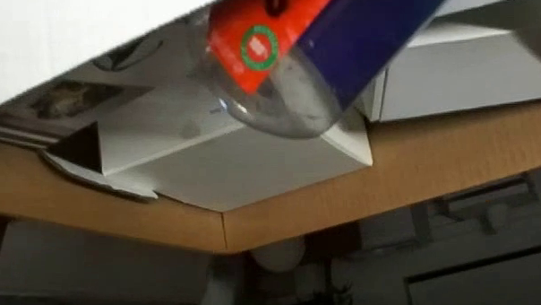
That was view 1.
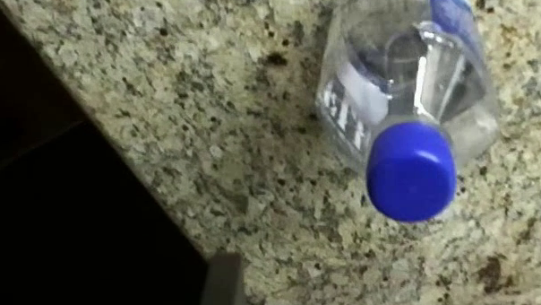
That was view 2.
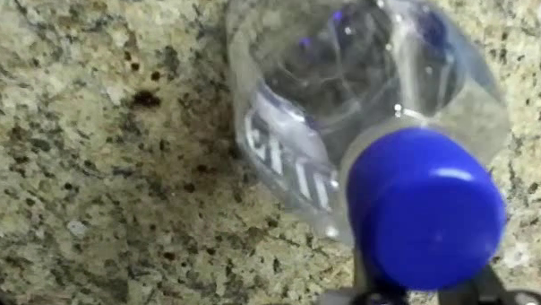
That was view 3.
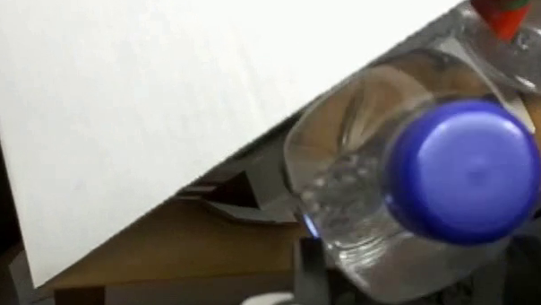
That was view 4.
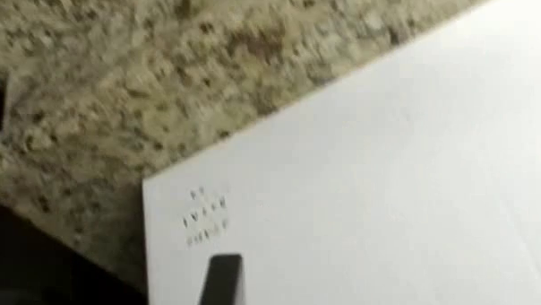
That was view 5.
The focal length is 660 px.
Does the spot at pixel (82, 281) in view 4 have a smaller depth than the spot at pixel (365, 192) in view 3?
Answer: no
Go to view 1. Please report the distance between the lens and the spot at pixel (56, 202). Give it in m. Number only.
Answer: 0.409
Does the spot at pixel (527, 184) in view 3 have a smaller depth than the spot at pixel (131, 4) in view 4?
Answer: no
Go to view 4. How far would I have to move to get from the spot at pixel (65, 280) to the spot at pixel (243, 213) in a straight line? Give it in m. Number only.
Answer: 0.126
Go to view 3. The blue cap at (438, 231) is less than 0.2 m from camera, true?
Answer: yes
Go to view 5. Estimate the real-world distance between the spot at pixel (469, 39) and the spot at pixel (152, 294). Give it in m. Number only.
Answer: 0.271
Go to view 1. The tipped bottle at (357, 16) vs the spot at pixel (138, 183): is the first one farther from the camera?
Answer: no
